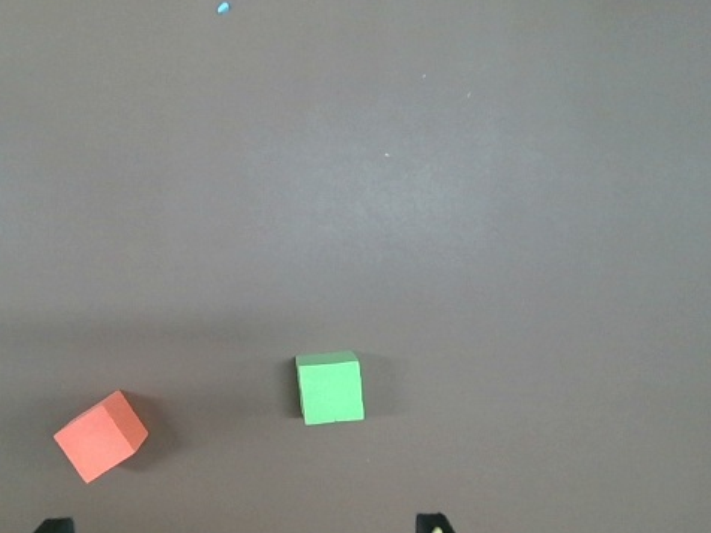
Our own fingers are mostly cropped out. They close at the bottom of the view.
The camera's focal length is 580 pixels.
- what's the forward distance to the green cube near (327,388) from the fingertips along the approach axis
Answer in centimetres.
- 39.3 cm more.
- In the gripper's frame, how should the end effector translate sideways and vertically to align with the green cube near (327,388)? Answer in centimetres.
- You'd move 5.5 cm right and 6.0 cm down.
